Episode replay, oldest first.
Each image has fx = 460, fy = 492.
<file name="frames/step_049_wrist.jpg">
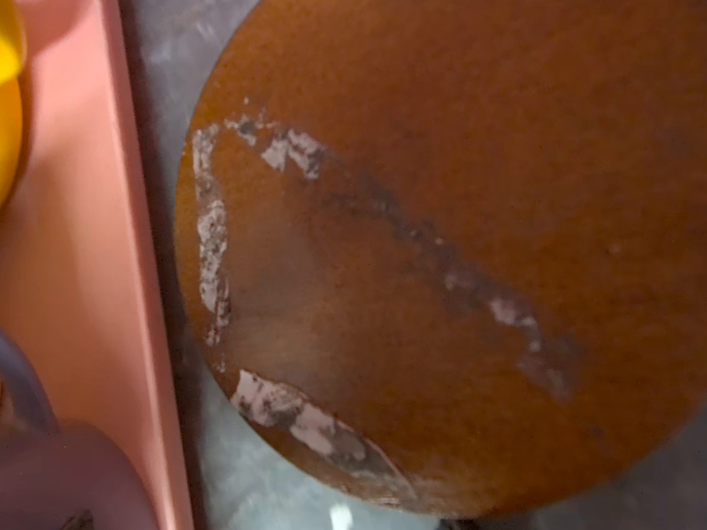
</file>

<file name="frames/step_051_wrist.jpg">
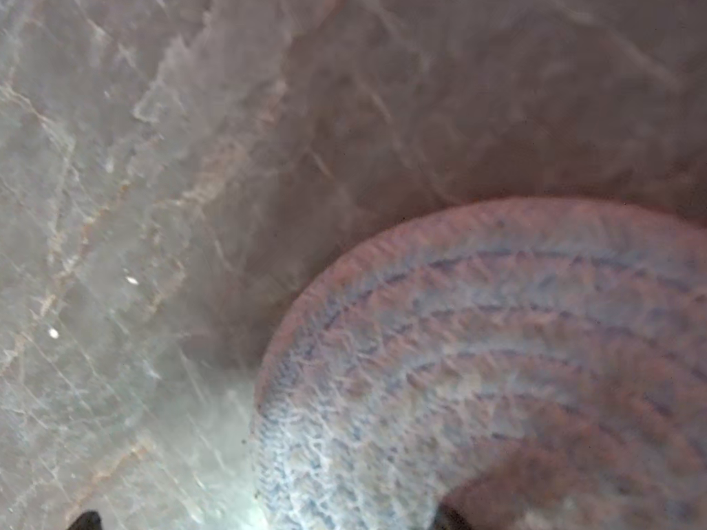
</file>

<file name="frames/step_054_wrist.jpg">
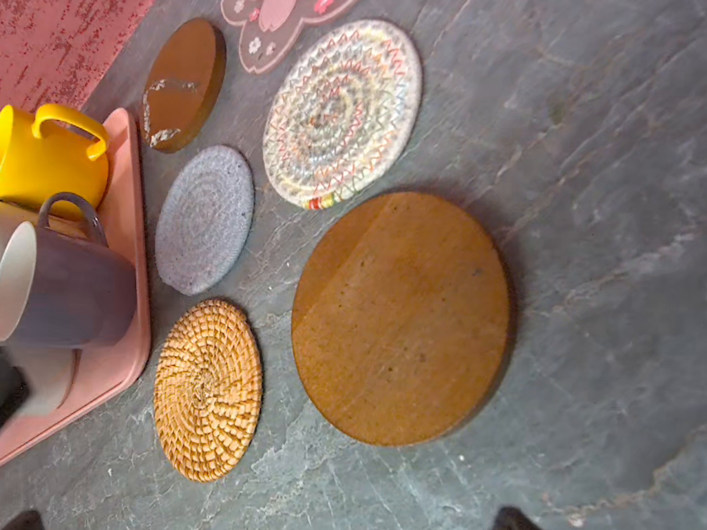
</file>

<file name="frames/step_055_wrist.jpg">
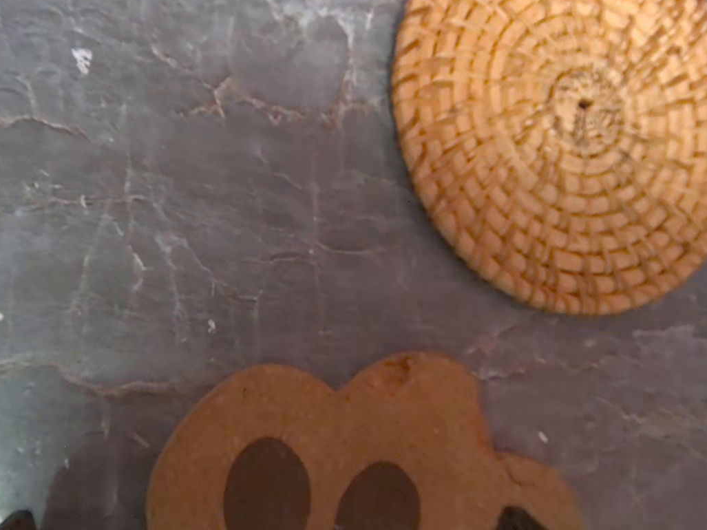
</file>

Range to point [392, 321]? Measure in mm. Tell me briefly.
Maybe 122 millimeters.
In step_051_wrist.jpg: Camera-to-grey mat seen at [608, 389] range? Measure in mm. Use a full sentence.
The camera is 84 millimeters from the grey mat seen at [608, 389].
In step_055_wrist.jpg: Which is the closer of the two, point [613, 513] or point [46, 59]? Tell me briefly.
Looks like point [46, 59].
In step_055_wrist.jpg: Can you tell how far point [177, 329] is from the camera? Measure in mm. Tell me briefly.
I'd say 103 millimeters.
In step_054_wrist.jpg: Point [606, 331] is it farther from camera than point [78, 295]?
no
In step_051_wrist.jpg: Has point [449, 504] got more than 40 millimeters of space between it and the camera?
yes
